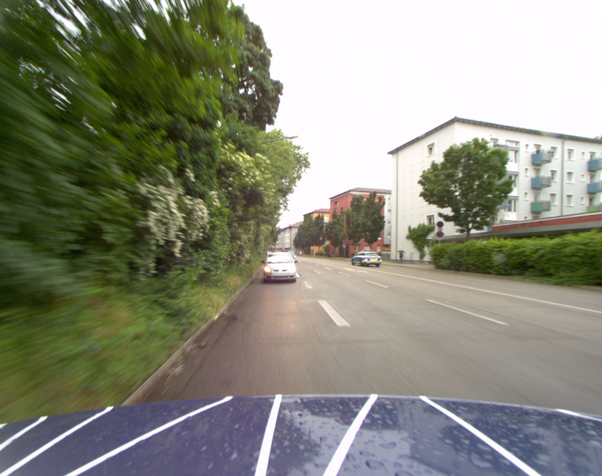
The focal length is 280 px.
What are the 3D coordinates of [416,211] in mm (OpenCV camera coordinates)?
(13983, -3210, 36269)

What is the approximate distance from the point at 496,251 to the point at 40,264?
21.9m

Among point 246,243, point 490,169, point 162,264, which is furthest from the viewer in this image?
point 490,169

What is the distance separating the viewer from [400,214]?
39016 mm

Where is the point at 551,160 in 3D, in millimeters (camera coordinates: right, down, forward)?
(27938, -8630, 34816)

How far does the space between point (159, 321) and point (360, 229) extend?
160 feet

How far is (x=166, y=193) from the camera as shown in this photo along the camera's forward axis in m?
5.31

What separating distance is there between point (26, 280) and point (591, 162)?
5256cm

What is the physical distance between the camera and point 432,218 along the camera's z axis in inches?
1343

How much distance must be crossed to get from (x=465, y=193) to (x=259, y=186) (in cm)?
1794

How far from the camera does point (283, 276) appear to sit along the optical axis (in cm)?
1367

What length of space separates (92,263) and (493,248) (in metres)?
21.7

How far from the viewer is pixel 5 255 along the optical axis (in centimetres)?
240

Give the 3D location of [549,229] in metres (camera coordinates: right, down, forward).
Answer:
(15.07, -0.49, 18.63)

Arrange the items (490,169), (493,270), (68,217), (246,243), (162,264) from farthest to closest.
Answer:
(490,169) > (493,270) > (246,243) > (162,264) > (68,217)

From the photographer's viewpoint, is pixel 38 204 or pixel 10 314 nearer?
pixel 10 314

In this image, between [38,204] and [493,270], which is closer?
[38,204]

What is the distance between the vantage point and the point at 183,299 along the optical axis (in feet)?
19.3

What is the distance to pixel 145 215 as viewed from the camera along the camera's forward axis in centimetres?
500

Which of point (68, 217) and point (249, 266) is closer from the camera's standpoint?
point (68, 217)

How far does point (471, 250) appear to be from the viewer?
2113 cm

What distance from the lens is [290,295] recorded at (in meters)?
10.5

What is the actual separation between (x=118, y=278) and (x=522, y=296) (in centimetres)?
1224
